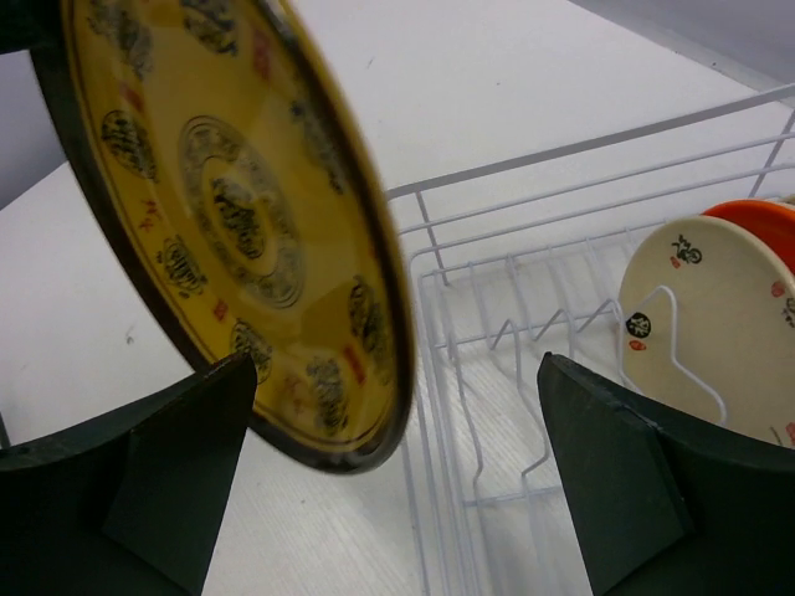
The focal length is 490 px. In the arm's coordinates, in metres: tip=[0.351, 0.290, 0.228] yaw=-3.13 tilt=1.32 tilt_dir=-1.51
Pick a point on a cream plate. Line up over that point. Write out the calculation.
Cream plate: at (702, 317)
Where the gripper would land: (393, 364)
Offset right in the picture ≈ 0.146 m
Offset up in the picture ≈ 0.061 m
Picture right, in the arm's axes = (cos(yaw), sin(yaw)) = (cos(-3.13), sin(-3.13)) = (-1.000, -0.012)
Picture up, in the arm's axes = (-sin(yaw), cos(yaw)) = (0.012, -1.000)
Move = offset right * picture right + offset up * picture up = 0.146 * (-1.000, -0.012) + 0.061 * (0.012, -1.000) = (-0.145, -0.063) m
Goal = tip + move = (0.351, 0.290) + (-0.145, -0.063) = (0.206, 0.227) m
Distance to move = sqrt((-0.145)^2 + (-0.063)^2) = 0.158 m
Lined up before the move (within 0.02 m)? 0.158 >= 0.02, so no
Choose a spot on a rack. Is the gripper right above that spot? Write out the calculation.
Rack: at (559, 312)
Where the gripper would land: (393, 364)
Offset right in the picture ≈ 0.081 m
Offset up in the picture ≈ 0.105 m
Picture right, in the arm's axes = (cos(yaw), sin(yaw)) = (cos(-3.13), sin(-3.13)) = (-1.000, -0.012)
Picture up, in the arm's axes = (-sin(yaw), cos(yaw)) = (0.012, -1.000)
Move = offset right * picture right + offset up * picture up = 0.081 * (-1.000, -0.012) + 0.105 * (0.012, -1.000) = (-0.080, -0.106) m
Goal = tip + move = (0.351, 0.290) + (-0.080, -0.106) = (0.271, 0.184) m
Distance to move = sqrt((-0.080)^2 + (-0.106)^2) = 0.133 m
Lined up (within 0.02 m)? 0.133 >= 0.02, so no
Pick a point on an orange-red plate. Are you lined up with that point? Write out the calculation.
Orange-red plate: at (758, 224)
Where the gripper would land: (393, 364)
Offset right in the picture ≈ 0.166 m
Offset up in the picture ≈ 0.092 m
Picture right, in the arm's axes = (cos(yaw), sin(yaw)) = (cos(-3.13), sin(-3.13)) = (-1.000, -0.012)
Picture up, in the arm's axes = (-sin(yaw), cos(yaw)) = (0.012, -1.000)
Move = offset right * picture right + offset up * picture up = 0.166 * (-1.000, -0.012) + 0.092 * (0.012, -1.000) = (-0.165, -0.094) m
Goal = tip + move = (0.351, 0.290) + (-0.165, -0.094) = (0.186, 0.196) m
Distance to move = sqrt((-0.165)^2 + (-0.094)^2) = 0.190 m
Lined up (within 0.02 m)? 0.190 >= 0.02, so no
